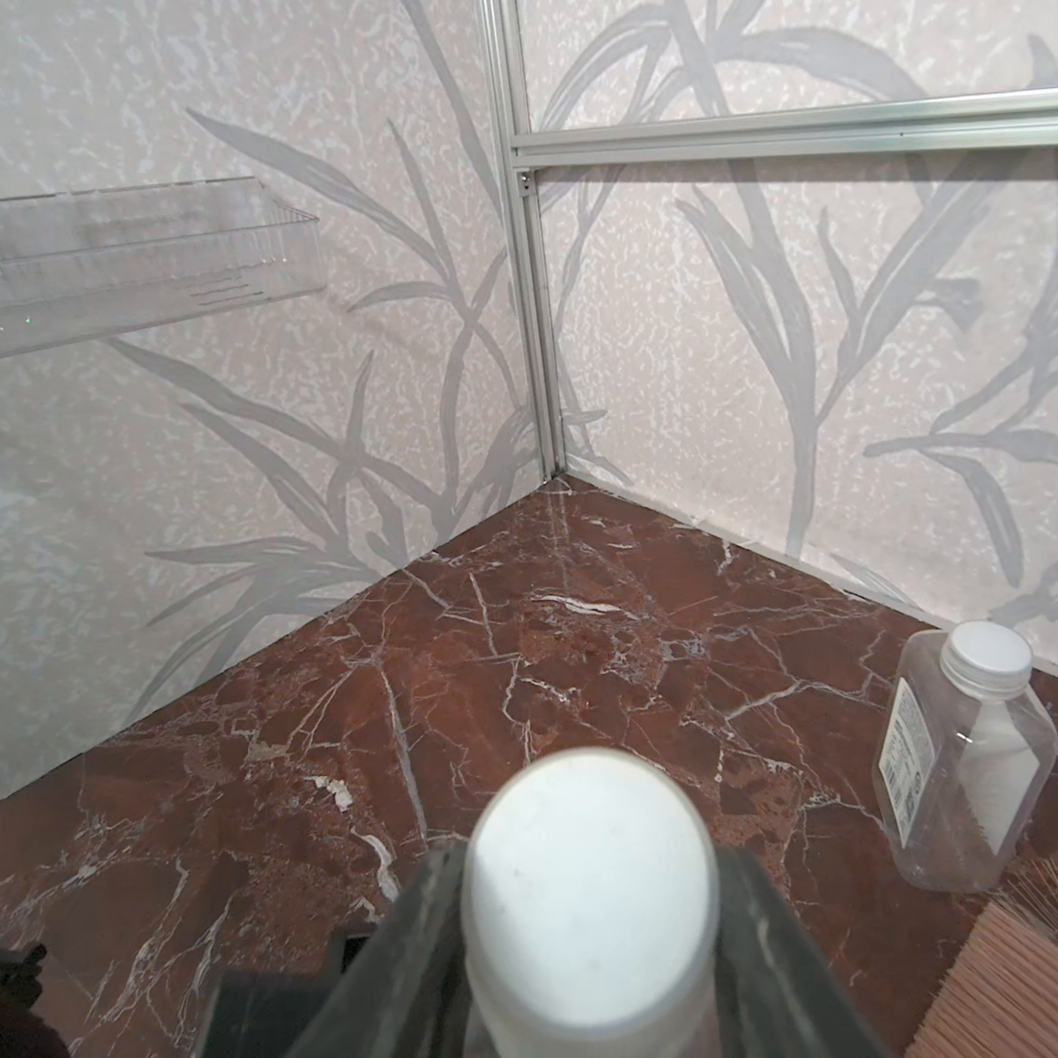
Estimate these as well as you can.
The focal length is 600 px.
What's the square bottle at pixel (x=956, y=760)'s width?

I'd estimate 9.7 cm.

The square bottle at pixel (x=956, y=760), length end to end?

Roughly 16.8 cm.

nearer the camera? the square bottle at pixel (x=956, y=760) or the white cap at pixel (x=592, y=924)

The white cap is in front.

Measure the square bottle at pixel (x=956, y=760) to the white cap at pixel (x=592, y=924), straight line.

I'd say 32.6 cm.

